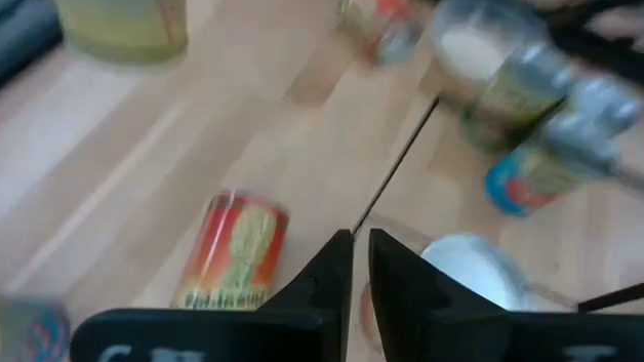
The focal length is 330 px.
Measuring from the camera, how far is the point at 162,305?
0.895 ft

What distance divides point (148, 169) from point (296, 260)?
170 millimetres

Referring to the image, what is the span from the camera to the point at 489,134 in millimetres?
374

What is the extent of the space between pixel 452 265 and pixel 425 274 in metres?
0.118

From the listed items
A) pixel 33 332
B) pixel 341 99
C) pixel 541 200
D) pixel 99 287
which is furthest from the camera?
pixel 341 99

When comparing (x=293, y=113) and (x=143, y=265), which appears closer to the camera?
(x=143, y=265)

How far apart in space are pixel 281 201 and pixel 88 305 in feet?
0.586

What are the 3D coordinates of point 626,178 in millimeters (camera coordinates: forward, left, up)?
(415, -390, 3)

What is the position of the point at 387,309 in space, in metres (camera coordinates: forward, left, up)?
(0.081, -0.016, -0.032)

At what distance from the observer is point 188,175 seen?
32.8 cm

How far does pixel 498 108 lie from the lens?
0.345 metres

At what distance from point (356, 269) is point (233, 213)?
0.352 ft

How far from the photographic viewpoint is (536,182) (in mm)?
310

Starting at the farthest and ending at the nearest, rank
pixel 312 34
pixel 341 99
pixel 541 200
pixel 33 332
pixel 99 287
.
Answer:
pixel 312 34, pixel 341 99, pixel 541 200, pixel 99 287, pixel 33 332

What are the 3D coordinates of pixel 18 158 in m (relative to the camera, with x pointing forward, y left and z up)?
(0.309, 0.281, 0.021)

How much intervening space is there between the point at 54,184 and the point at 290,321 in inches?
14.21

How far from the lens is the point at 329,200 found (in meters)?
0.339

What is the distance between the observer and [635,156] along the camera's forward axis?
1.434 ft

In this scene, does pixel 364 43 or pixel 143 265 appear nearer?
pixel 143 265

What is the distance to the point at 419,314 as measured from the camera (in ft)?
0.197

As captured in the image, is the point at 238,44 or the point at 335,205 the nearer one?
the point at 335,205

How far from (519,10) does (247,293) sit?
547 mm

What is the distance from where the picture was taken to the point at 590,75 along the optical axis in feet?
1.610
